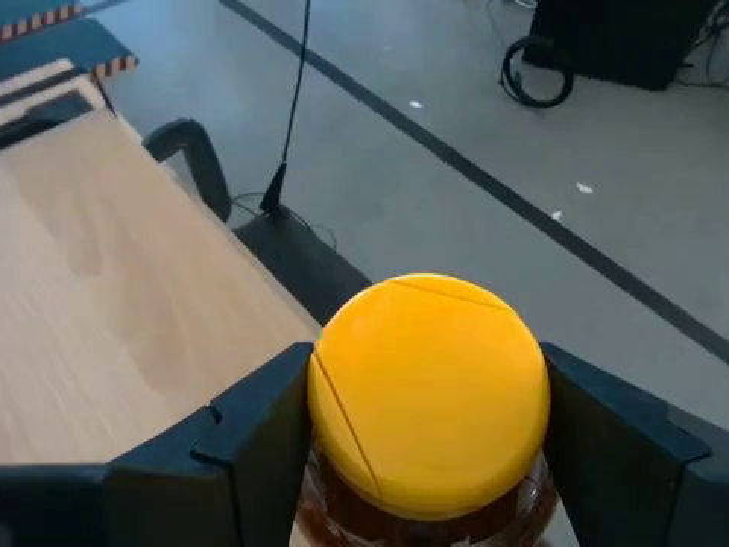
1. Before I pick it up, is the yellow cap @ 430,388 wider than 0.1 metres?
no
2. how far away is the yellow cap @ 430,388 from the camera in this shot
roughly 0.088 metres
